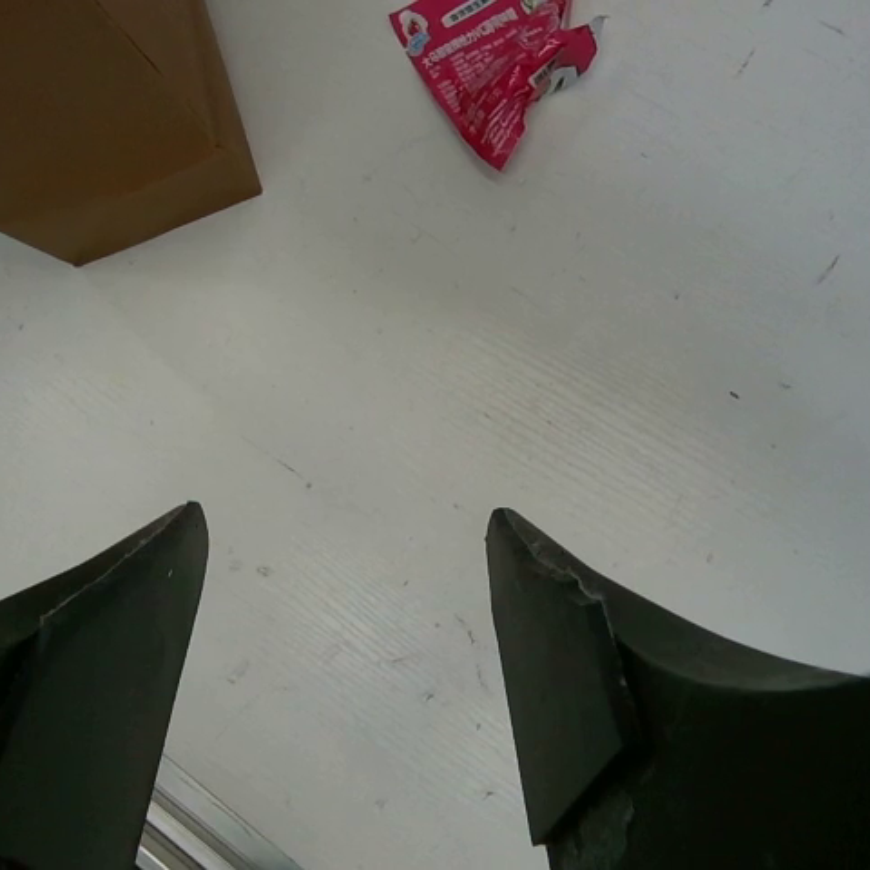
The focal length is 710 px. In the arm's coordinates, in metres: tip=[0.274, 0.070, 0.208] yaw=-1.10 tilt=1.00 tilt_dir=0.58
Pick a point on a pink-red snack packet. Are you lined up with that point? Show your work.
Pink-red snack packet: at (486, 55)
Going straight down, the gripper lands at: (432, 522)
Offset right in the image ≈ 0.027 m
Offset up in the image ≈ 0.225 m
Image right, in the arm's axes = (cos(yaw), sin(yaw)) = (cos(-1.10), sin(-1.10)) = (0.454, -0.891)
Image up, in the arm's axes = (-sin(yaw), cos(yaw)) = (0.891, 0.454)
Move = offset right * image right + offset up * image up = 0.027 * (0.454, -0.891) + 0.225 * (0.891, 0.454) = (0.213, 0.078) m
Target = tip + move = (0.274, 0.070) + (0.213, 0.078) = (0.487, 0.148) m
Distance to move = sqrt(0.213^2 + 0.078^2) = 0.227 m
Lined up (within 0.02 m)? 0.227 >= 0.02, so no
